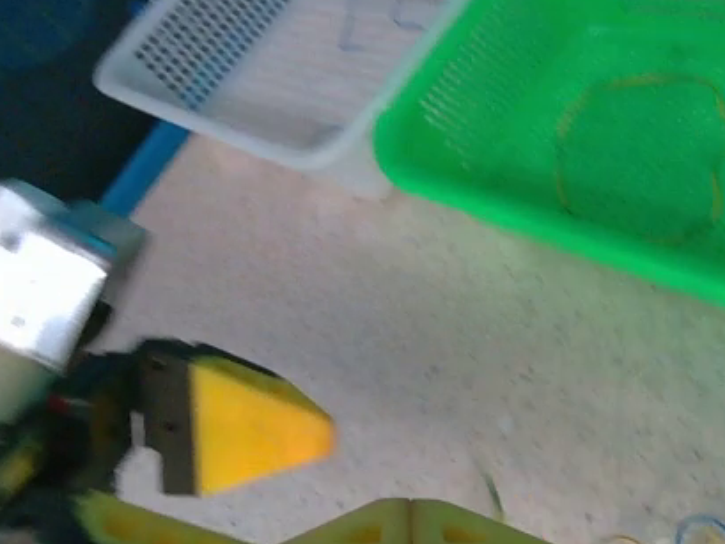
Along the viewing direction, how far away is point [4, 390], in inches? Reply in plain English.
Point [4, 390] has a depth from the camera of 8.3 inches.
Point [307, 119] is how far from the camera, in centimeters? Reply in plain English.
The range from the camera to point [307, 119] is 64.9 centimeters.
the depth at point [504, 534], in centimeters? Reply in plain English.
The depth of point [504, 534] is 7.8 centimeters.
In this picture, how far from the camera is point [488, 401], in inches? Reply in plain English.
The distance from the camera to point [488, 401] is 16.9 inches.
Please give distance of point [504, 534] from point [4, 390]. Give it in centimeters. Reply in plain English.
The straight-line distance between point [504, 534] and point [4, 390] is 18.0 centimeters.
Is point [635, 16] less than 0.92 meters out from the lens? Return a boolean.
True
